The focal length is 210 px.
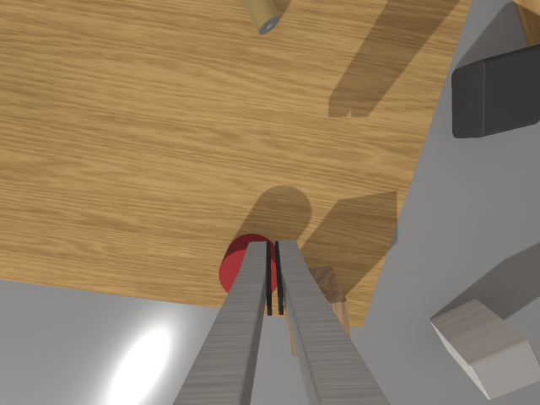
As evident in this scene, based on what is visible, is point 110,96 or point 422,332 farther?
point 422,332

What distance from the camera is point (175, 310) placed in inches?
7.48

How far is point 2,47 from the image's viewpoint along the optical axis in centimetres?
13.5

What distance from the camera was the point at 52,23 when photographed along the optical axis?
5.16 inches

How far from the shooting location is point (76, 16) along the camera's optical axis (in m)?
0.130

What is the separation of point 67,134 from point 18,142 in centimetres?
3.6

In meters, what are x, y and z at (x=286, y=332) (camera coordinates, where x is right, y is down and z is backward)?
(0.015, 0.119, -0.195)

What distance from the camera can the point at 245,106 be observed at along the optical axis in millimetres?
142

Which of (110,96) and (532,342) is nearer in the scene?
(110,96)

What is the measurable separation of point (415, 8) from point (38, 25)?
22.9 cm

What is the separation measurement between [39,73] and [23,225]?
4.54 inches

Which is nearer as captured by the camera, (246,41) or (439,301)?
(246,41)

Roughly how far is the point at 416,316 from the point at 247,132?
211 mm

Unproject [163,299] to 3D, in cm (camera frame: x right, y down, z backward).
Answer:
(-9.3, 8.5, -18.6)

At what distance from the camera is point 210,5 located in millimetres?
127

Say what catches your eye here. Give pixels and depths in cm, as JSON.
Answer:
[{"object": "plug", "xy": [496, 94], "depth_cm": 11.8}, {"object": "block", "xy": [488, 348], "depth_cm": 15.1}]

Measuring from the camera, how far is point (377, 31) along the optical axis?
13.0 cm

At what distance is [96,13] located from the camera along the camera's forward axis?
0.129 metres
